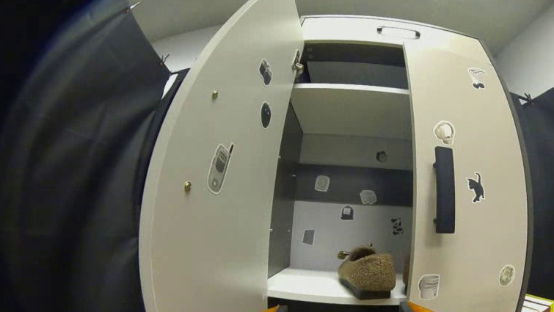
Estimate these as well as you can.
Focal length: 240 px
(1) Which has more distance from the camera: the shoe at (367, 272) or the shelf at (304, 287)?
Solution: My answer is the shelf.
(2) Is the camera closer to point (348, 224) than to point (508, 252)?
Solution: no
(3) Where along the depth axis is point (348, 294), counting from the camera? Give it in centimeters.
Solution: Maybe 31.0 cm.
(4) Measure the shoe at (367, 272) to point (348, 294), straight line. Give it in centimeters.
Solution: Roughly 7.7 cm in a straight line.
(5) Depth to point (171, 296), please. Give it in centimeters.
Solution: About 13.4 cm from the camera.
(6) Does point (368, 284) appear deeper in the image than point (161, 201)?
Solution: yes
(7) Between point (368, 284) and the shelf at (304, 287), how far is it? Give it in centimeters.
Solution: The distance is about 13.7 cm.
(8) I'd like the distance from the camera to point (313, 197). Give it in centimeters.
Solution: It's about 64.9 cm away.
